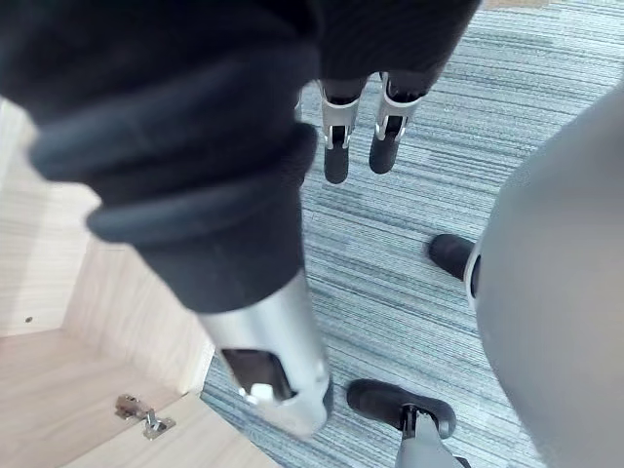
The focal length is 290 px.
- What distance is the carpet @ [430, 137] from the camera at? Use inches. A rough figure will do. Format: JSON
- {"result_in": 23}
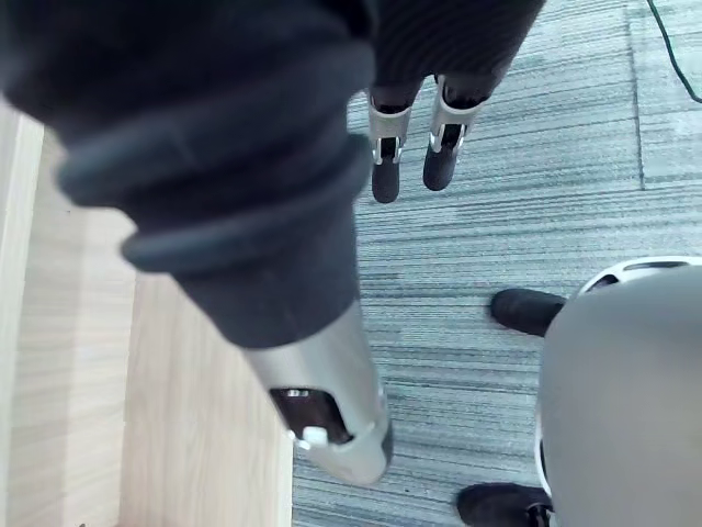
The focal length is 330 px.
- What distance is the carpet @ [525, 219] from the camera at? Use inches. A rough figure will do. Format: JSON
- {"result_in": 21}
